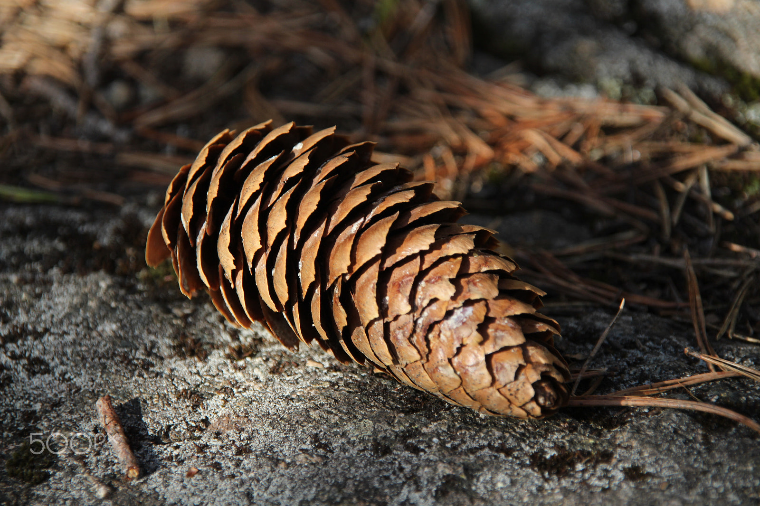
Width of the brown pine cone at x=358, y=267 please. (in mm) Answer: 47 mm
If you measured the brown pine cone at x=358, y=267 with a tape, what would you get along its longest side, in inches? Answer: 4.1 in
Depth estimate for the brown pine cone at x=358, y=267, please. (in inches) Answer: 6.1 in
